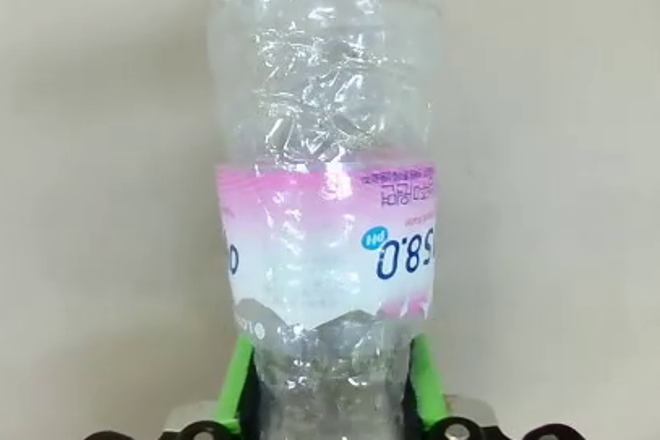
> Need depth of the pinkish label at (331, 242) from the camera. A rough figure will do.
11 centimetres, roughly.
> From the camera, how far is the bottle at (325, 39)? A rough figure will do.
It's about 11 centimetres away.
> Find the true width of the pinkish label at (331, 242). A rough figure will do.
4 centimetres, roughly.
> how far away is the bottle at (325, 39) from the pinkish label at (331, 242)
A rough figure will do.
Around 4 centimetres.
